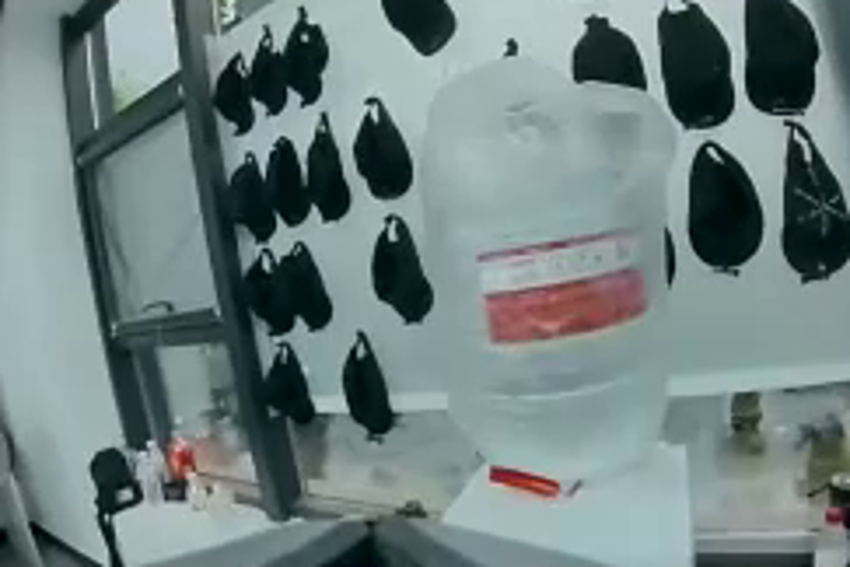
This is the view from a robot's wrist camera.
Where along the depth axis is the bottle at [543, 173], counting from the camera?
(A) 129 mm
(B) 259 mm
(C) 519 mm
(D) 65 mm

C

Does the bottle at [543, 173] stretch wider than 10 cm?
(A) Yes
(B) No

A

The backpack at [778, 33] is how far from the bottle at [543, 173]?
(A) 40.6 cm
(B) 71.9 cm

B

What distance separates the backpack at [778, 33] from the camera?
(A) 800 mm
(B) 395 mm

A

